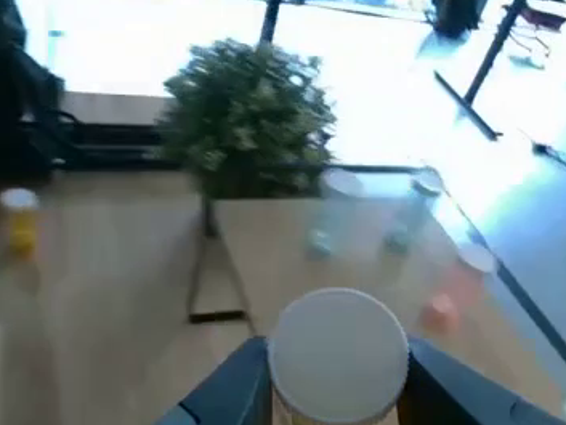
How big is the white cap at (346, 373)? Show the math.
Real size: about 2.7 cm
Endpoints: (300, 296), (376, 423)
Size in the image = sqrt((376 - 300)^2 + (423 - 296)^2) = 148 px
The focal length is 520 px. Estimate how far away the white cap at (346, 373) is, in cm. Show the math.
Distance = focal length * real size / size in the image = 520 * 2.7 / 148 = 9.5 cm
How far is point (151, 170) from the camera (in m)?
0.656
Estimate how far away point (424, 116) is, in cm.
294.2
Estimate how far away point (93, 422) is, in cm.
41.1
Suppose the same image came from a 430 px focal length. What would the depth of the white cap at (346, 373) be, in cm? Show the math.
Distance = focal length * real size / size in the image = 430 * 2.7 / 148 = 7.8 cm
